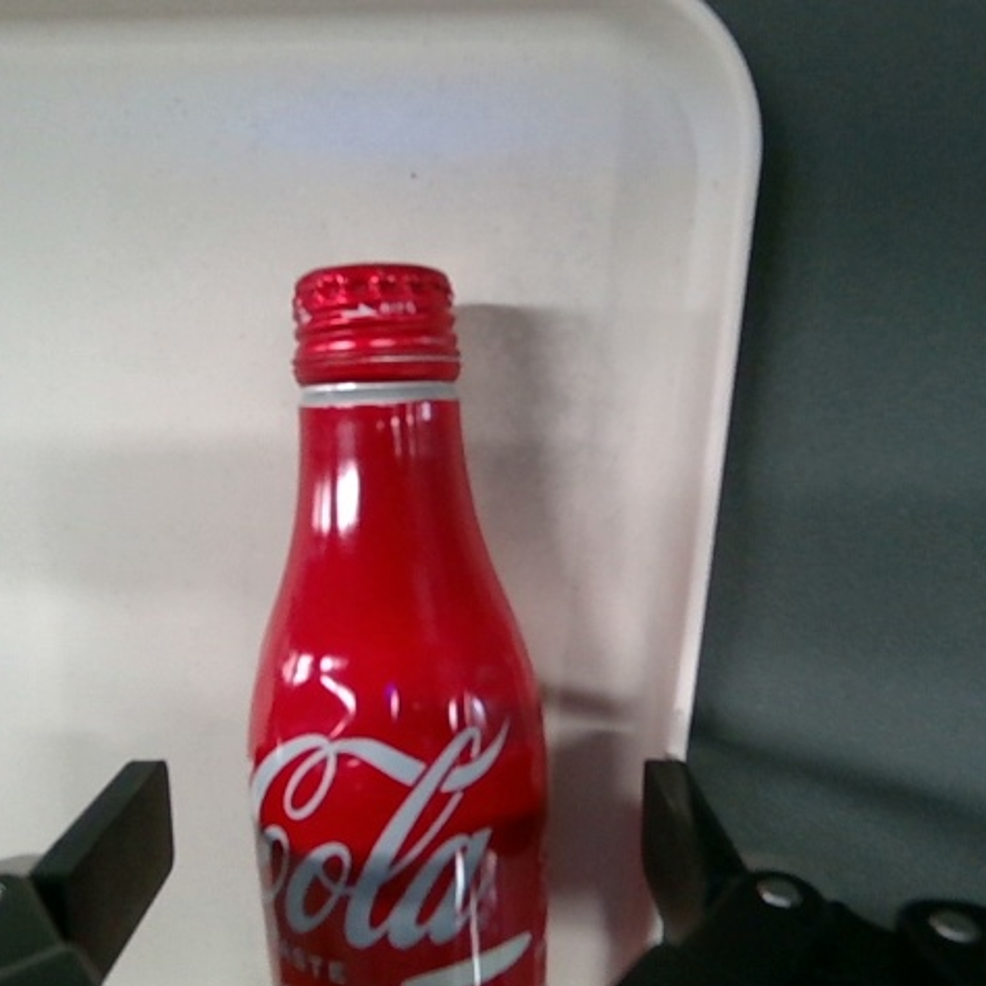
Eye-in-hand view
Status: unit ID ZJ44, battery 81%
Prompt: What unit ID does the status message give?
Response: The unit ID is ZJ44.

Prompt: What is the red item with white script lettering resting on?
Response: A white tray

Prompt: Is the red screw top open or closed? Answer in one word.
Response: Closed

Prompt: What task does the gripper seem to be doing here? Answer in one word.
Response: Grasping

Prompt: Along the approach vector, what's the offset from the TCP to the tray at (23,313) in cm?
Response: 4.7 centimeters

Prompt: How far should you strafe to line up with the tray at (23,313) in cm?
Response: 9.2 centimeters left

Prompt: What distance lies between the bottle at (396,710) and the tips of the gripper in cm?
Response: 3.6 centimeters

